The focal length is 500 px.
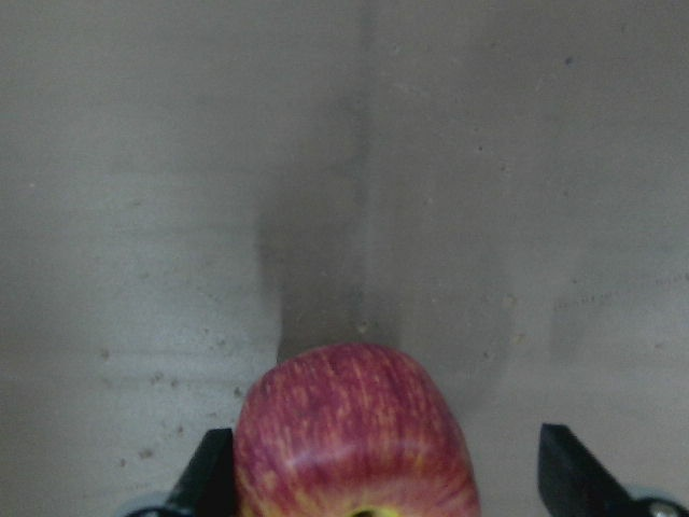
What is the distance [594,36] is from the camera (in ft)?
0.489

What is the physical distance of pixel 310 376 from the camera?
13.0cm

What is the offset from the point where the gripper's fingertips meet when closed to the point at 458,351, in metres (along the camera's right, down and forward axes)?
(0.026, -0.027, 0.009)

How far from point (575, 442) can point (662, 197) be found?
8.4 centimetres

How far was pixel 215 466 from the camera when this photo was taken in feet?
0.412

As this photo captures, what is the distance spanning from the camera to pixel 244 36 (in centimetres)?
14.8

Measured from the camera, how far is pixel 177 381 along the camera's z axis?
0.171m

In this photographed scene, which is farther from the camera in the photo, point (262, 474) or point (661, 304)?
point (661, 304)

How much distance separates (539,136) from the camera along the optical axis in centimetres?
15.5

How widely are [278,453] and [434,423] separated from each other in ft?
0.125

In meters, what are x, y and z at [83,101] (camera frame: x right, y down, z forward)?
(-0.080, -0.048, 0.152)

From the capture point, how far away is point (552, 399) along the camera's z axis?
0.571 ft

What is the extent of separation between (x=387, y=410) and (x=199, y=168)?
93 mm

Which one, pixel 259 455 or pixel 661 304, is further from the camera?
pixel 661 304

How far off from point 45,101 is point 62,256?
0.159ft

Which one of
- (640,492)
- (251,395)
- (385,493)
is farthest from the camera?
(640,492)

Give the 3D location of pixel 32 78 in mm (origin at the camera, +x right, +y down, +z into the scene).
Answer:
(-95, -55, 151)

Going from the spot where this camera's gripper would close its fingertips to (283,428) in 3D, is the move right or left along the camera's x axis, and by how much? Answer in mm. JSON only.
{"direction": "left", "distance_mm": 27}

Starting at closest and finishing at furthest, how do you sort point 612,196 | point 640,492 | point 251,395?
point 251,395 → point 612,196 → point 640,492

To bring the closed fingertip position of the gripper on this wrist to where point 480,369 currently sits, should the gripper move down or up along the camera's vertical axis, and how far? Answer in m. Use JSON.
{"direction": "up", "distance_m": 0.020}

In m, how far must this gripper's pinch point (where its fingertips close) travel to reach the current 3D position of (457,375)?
0.034

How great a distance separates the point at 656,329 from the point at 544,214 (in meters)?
0.057

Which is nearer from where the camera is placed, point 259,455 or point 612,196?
point 259,455

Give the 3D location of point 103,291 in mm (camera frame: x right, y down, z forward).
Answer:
(-80, 10, 165)

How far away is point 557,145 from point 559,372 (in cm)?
7.6

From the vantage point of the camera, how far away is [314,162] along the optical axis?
0.512 ft

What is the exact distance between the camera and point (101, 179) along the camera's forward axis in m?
0.157
